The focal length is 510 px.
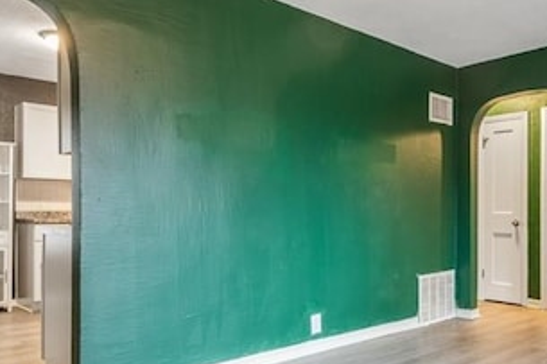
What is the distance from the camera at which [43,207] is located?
20.8ft

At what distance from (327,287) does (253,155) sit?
44.8 inches

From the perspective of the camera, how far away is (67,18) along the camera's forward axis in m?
2.80

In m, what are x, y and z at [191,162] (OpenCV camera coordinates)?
(-0.46, -0.11, 3.14)

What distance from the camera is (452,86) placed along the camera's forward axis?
485 centimetres

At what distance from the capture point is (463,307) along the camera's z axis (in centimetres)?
466

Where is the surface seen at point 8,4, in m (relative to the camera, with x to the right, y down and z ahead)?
(-1.82, -1.24, 4.03)

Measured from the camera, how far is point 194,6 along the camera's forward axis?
10.5ft

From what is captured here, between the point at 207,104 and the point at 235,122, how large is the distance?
0.22 meters

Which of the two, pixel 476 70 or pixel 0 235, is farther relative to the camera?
pixel 0 235

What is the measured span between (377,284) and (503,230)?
2228mm

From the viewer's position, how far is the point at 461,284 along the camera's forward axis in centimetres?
468

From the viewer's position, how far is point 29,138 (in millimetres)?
6053

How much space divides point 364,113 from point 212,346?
2.12 meters

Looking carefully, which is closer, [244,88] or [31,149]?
[244,88]

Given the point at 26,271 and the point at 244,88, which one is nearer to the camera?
the point at 244,88

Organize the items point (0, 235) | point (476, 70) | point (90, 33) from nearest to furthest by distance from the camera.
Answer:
point (90, 33) → point (476, 70) → point (0, 235)

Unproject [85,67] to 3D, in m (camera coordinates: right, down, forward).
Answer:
(-0.93, -0.58, 2.82)

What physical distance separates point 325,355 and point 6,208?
13.6 ft

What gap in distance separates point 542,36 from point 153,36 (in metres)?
3.01

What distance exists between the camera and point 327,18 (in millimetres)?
3838

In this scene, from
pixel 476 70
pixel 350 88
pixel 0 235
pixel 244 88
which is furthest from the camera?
pixel 0 235

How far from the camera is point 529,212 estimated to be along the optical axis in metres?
5.14
